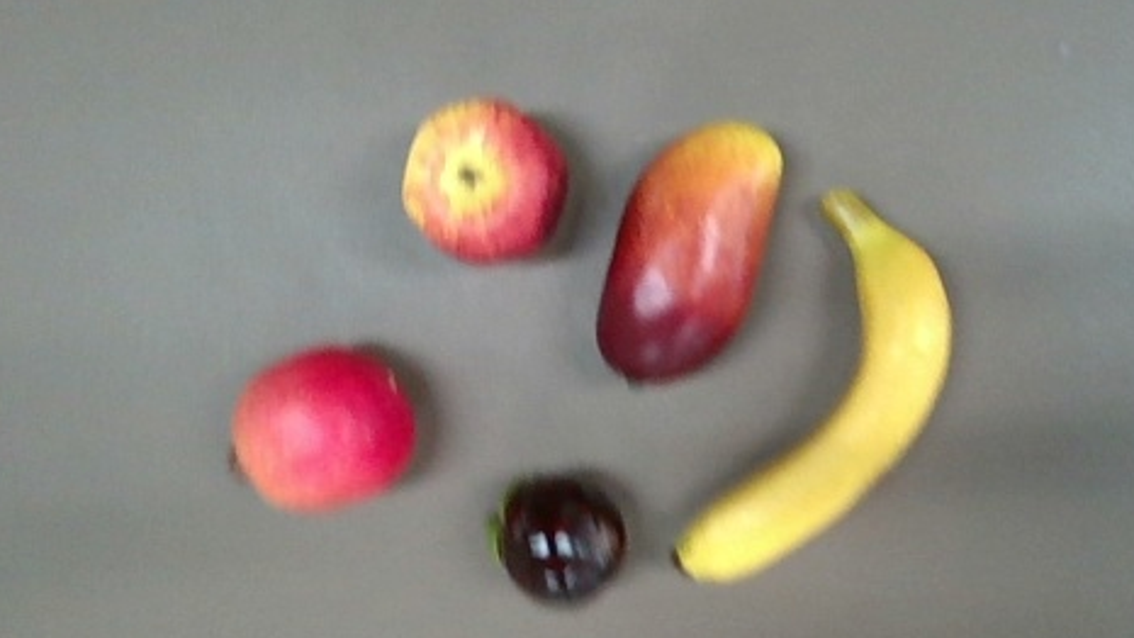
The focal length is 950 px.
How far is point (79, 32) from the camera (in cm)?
45.7
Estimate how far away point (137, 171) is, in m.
0.465
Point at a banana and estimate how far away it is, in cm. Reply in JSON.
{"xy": [816, 480], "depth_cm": 42.5}
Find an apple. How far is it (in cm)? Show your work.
Position in the image: (485, 176)
Opposite edges: (484, 98), (484, 261)
Apparent size = 261 − 98 = 163 px
Physical size ≈ 6.7 cm
Distance = focal length × physical size ÷ apparent size = 950 × 6.7 ÷ 163 = 39.0 cm
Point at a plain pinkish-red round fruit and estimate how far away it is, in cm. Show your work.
Position in the image: (324, 429)
Opposite edges: (235, 462), (408, 397)
Apparent size = √((408 − 235)² + (462 − 397)²) = 185 px
Physical size ≈ 8.1 cm
Distance = focal length × physical size ÷ apparent size = 950 × 8.1 ÷ 185 = 41.6 cm
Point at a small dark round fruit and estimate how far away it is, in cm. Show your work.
Position in the image: (556, 527)
Opposite edges: (495, 539), (624, 539)
Apparent size = 624 − 495 = 129 px
Physical size ≈ 5.9 cm
Distance = focal length × physical size ÷ apparent size = 950 × 5.9 ÷ 129 = 43.4 cm
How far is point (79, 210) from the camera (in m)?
0.470
